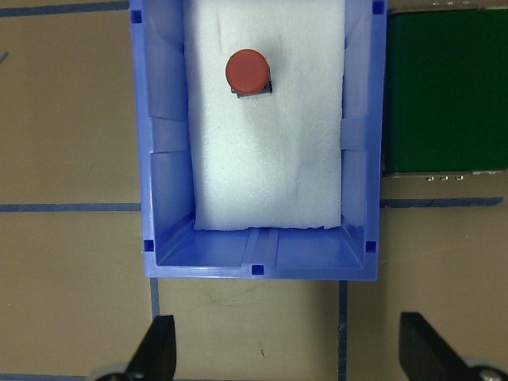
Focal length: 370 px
The red button near (248, 71) lies roughly 230mm from the fingertips.
